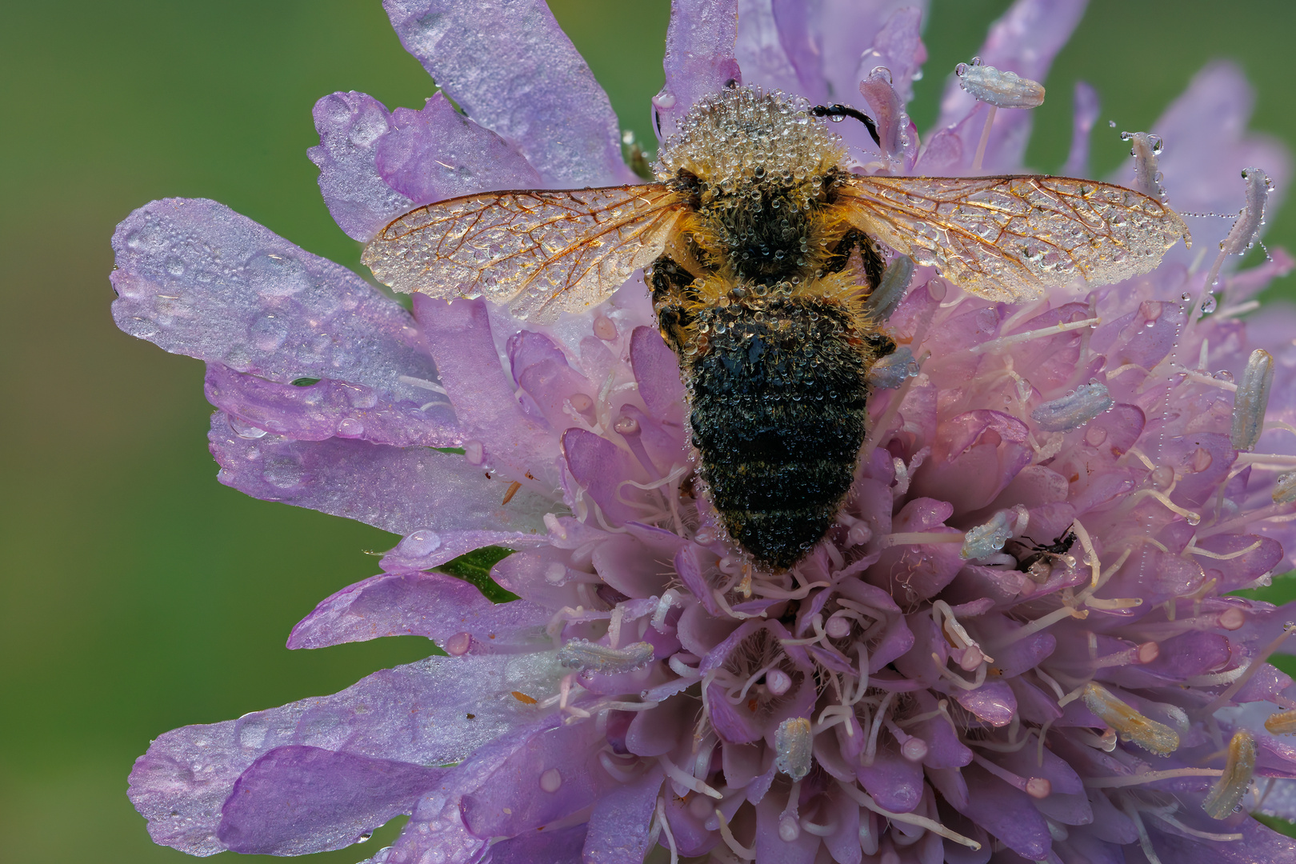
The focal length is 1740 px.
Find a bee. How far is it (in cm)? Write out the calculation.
Pixel: (771, 282)
Opposite edges: (382, 282), (1186, 242)
Size in the image = √((1186 − 382)² + (282 − 242)²) = 805 px
True size ≈ 1.8 cm
Depth = focal length × true size / size in the image = 1740 × 1.8 / 805 = 3.9 cm
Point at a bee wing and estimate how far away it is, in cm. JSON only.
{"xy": [1015, 230], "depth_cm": 3.9}
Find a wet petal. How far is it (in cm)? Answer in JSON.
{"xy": [372, 483], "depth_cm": 4.3}
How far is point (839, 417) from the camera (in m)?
0.037
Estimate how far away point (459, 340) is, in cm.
4.3
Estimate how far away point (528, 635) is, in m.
0.043
